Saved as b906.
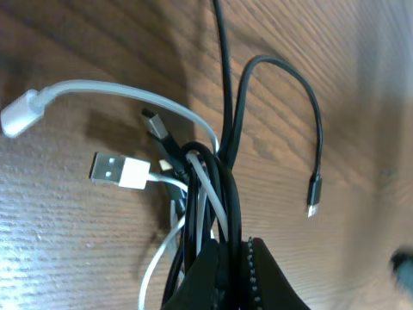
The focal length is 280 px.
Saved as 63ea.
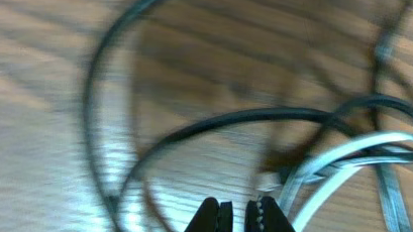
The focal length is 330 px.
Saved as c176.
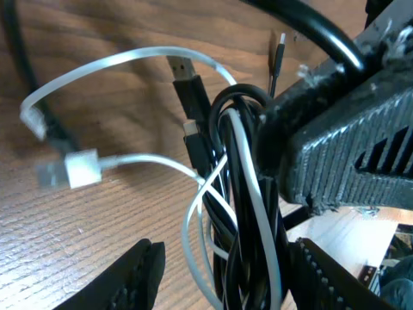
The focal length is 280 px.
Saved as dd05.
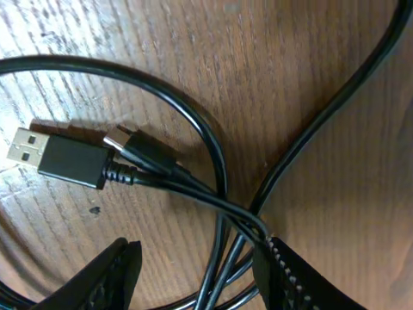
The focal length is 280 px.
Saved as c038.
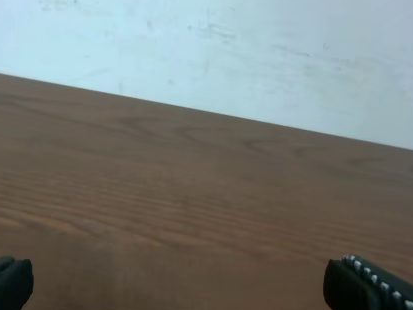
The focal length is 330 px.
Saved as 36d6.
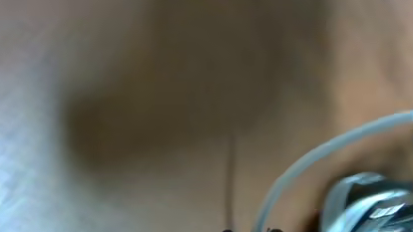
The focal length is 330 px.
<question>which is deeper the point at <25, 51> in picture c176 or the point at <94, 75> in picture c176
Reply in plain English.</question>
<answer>I'd go with the point at <94, 75> in picture c176.</answer>
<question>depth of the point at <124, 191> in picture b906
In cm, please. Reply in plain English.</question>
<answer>15.6 centimeters from the camera.</answer>
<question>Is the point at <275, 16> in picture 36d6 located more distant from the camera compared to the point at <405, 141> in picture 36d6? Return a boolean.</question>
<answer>False</answer>
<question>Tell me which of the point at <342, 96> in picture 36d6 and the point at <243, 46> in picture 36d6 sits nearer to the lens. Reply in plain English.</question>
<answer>The nearer one is the point at <243, 46> in picture 36d6.</answer>
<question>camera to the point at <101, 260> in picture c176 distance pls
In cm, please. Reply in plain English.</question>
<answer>16.7 centimeters, roughly.</answer>
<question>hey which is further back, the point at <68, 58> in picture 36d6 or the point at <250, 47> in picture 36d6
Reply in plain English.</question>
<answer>My answer is the point at <250, 47> in picture 36d6.</answer>
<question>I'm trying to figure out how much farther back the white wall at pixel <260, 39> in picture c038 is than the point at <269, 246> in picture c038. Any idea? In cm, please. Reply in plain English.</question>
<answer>20.4 centimeters more distance.</answer>
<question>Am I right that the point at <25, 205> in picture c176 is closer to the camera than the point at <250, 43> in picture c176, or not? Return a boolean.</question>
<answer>True</answer>
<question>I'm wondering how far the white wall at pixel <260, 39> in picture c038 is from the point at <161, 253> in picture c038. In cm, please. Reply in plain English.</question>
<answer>About 40.5 centimeters, straight-line.</answer>
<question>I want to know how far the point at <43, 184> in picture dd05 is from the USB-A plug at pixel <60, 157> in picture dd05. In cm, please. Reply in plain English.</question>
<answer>Estimated: 2.4 centimeters.</answer>
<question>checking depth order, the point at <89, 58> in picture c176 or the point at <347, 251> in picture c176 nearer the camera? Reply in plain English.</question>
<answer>The point at <89, 58> in picture c176, I think.</answer>
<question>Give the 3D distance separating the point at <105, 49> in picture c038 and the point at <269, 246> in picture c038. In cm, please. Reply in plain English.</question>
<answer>It comes to 41.4 centimeters.</answer>
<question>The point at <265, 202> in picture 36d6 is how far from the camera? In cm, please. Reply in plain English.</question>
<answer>Depth: 14.2 centimeters.</answer>
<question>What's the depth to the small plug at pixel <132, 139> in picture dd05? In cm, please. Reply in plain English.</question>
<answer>Depth: 9.6 centimeters.</answer>
